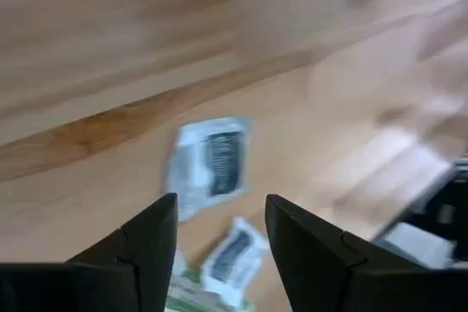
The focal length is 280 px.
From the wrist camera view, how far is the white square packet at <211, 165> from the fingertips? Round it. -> 4 cm.
